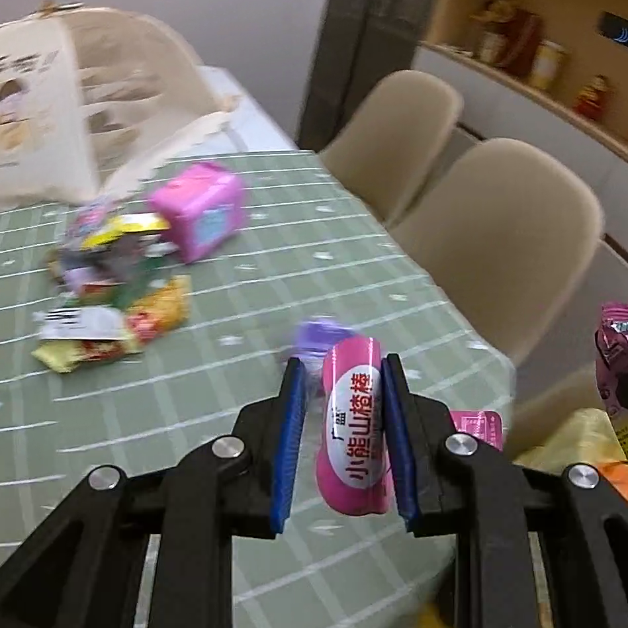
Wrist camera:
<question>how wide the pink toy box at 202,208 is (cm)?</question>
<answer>10.6 cm or so.</answer>
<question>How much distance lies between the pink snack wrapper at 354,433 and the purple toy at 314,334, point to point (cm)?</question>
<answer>Roughly 25.5 cm.</answer>
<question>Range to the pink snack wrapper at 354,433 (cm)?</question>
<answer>The pink snack wrapper at 354,433 sits about 10.2 cm away.</answer>
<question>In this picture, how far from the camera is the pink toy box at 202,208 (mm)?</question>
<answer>The pink toy box at 202,208 sits about 398 mm away.</answer>
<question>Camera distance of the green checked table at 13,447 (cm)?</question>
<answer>About 22.2 cm from the camera.</answer>
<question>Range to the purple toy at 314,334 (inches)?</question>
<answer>Somewhere near 14.0 in.</answer>
